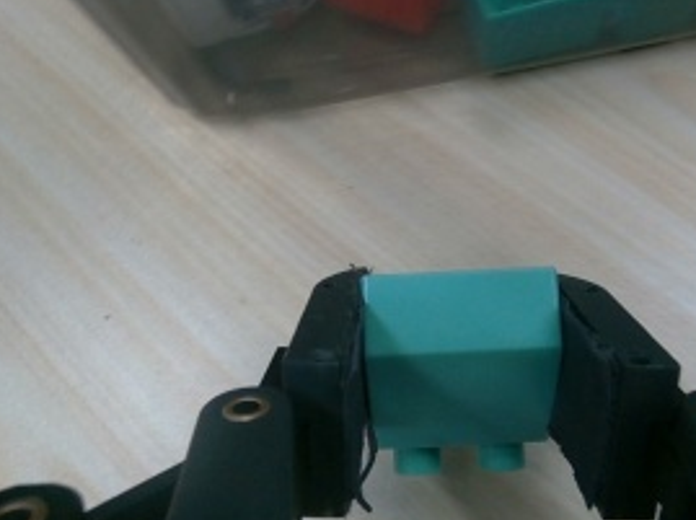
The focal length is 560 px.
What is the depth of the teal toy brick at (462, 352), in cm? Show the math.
Actual span: about 2.8 cm
Opposite edges: (460, 271), (466, 442)
Span in the image = sqrt((466 - 460)^2 + (442 - 271)^2) = 171 px
Depth = focal length * actual span / span in the image = 560 * 2.8 / 171 = 9.2 cm
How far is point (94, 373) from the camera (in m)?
0.138
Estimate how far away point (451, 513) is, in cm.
12.0
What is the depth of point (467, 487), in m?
0.121
